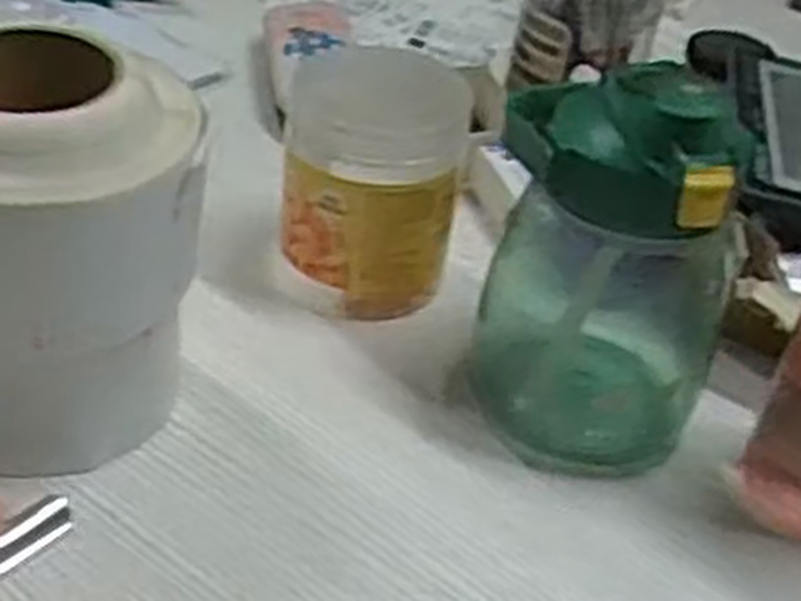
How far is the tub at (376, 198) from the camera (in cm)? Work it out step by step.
Edges: (376, 46), (376, 320)
Real size ≈ 14.8 cm
Size in the image = 320 - 46 = 274 px
Focal length ≈ 1200 px
Depth = focal length × real size / size in the image = 1200 × 14.8 / 274 = 64.8 cm
